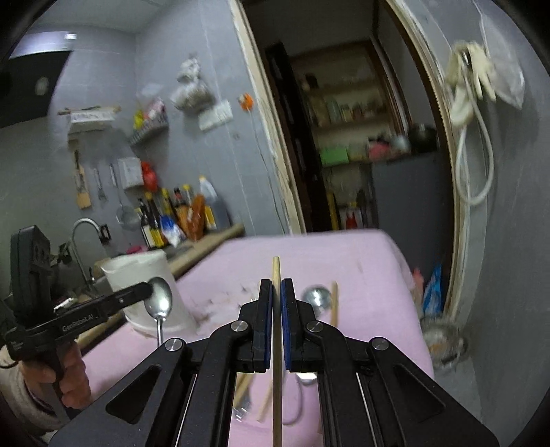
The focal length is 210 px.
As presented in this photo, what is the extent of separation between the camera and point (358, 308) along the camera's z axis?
0.242m

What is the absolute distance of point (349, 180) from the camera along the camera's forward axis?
6.164 feet

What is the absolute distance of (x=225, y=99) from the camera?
2.523ft

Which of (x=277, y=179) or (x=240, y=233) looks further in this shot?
(x=240, y=233)

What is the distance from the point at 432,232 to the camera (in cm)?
95.6

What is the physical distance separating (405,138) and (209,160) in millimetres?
1174

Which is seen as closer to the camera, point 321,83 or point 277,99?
point 277,99

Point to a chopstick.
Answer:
(276, 343)

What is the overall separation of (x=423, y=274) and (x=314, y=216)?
3.032ft

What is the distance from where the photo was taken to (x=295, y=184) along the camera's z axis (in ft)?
2.793

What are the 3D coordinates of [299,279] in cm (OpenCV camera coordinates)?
(4.7, 8.7, 36.6)

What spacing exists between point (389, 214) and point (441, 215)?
1.125ft

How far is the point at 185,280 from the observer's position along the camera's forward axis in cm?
47.6

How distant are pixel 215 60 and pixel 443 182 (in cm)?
131.8

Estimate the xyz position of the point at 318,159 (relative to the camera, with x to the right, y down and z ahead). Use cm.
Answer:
(34.7, -53.3, 152.8)

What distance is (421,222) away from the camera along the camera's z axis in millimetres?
969

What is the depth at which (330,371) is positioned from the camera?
52 millimetres

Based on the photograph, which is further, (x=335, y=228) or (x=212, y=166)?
(x=335, y=228)
